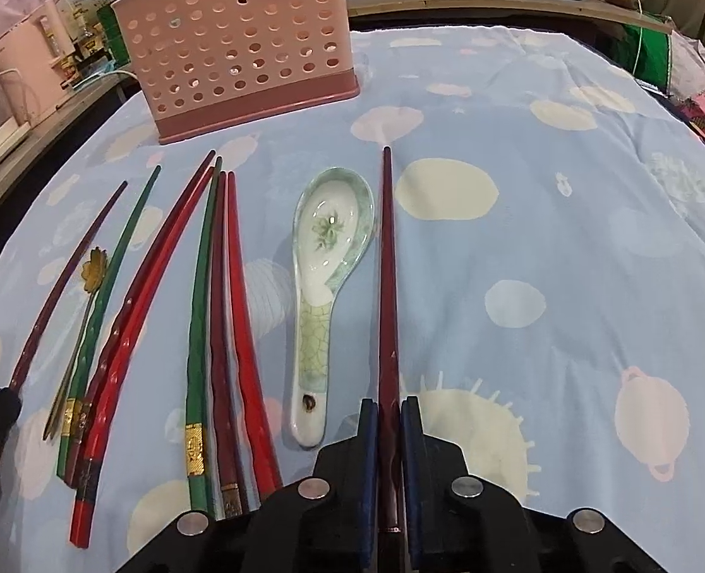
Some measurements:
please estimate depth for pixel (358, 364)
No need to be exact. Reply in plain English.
In camera coordinates, pixel (358, 364) has a depth of 14 cm.
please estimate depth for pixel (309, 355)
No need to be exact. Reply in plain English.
In camera coordinates, pixel (309, 355) has a depth of 14 cm.
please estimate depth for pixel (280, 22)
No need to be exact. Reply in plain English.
In camera coordinates, pixel (280, 22) has a depth of 25 cm.
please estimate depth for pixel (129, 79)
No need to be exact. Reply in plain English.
In camera coordinates, pixel (129, 79) has a depth of 61 cm.
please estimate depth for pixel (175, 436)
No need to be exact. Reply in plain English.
In camera coordinates, pixel (175, 436) has a depth of 13 cm.
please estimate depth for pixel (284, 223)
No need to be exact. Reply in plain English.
In camera coordinates, pixel (284, 223) has a depth of 20 cm.
